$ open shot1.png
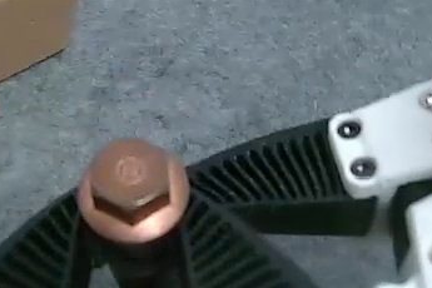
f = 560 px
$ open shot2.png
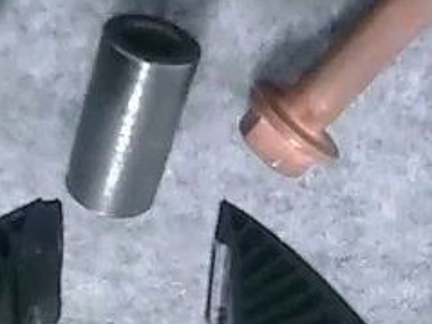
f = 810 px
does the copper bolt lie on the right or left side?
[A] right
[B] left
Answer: [A]
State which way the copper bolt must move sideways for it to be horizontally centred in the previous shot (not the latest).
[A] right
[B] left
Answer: [A]
